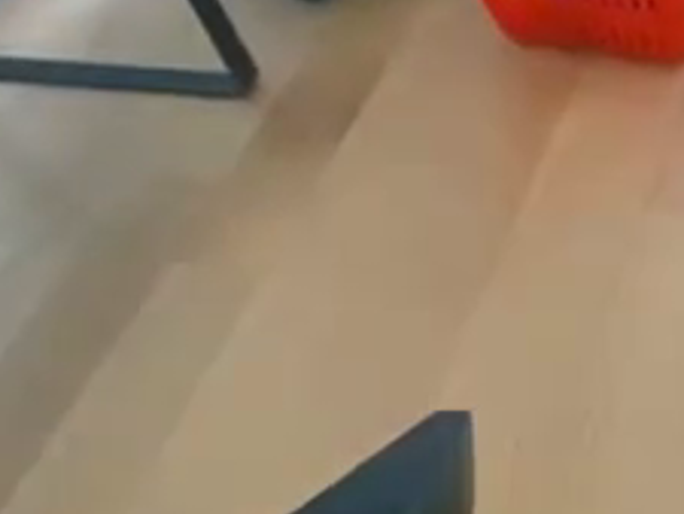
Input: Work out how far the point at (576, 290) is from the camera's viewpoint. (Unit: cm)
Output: 34.1
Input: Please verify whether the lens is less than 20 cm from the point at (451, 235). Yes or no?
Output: no
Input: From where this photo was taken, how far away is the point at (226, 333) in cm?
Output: 38.7
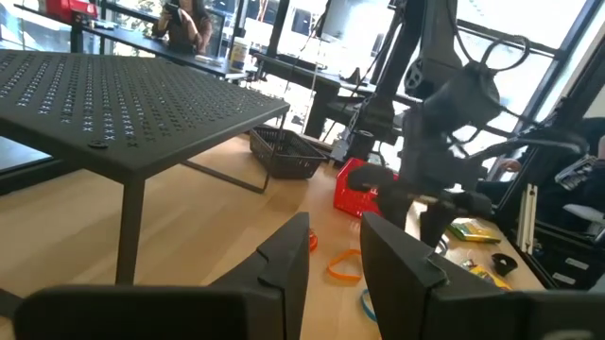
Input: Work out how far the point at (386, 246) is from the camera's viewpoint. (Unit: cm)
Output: 8.0
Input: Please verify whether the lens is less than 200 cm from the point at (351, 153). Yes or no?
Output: yes
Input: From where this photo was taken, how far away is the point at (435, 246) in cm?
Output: 40.9
